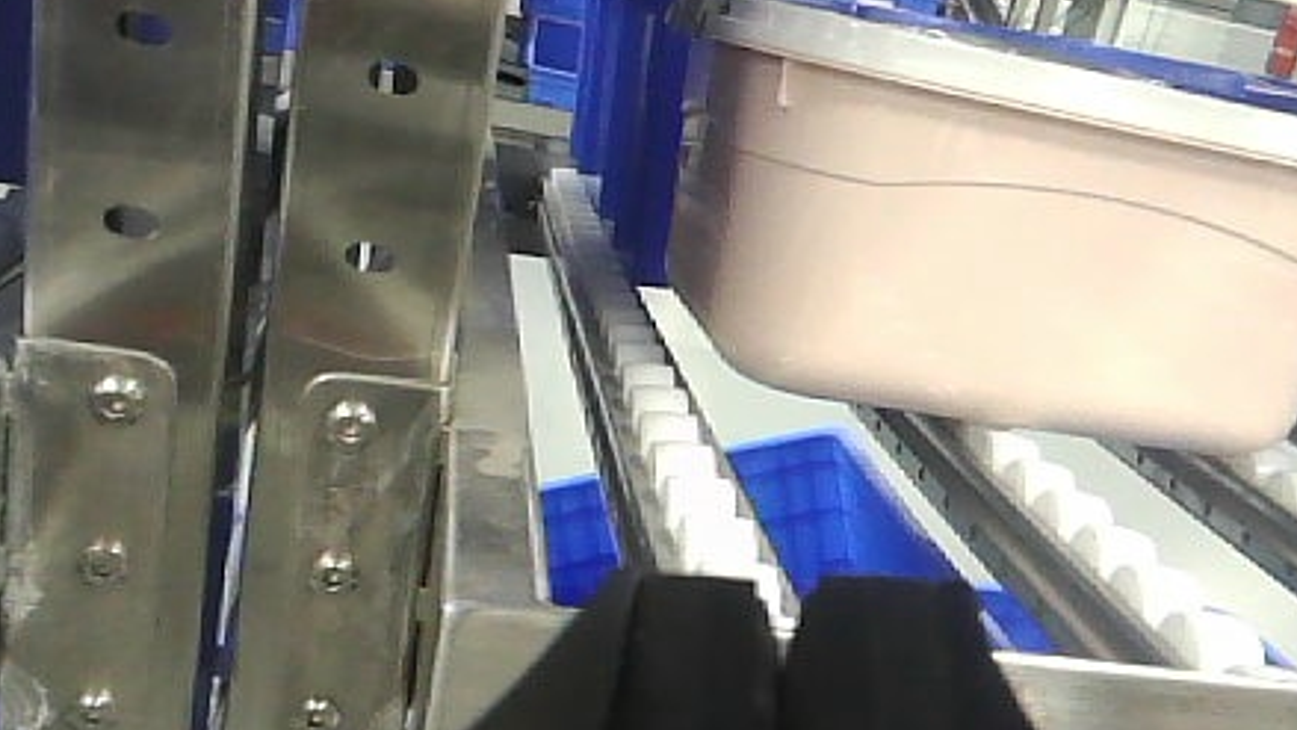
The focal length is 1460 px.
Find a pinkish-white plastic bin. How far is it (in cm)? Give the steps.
Pixel: (1023, 234)
Edges: (1001, 426), (1070, 66)
Size in the image = √((1070 − 1001)² + (426 − 66)²) = 367 px
Real size ≈ 15.3 cm
Distance = focal length × real size / size in the image = 1460 × 15.3 / 367 = 60.9 cm
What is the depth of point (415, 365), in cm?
40.3
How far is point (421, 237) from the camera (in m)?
0.39
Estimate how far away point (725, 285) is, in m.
0.60
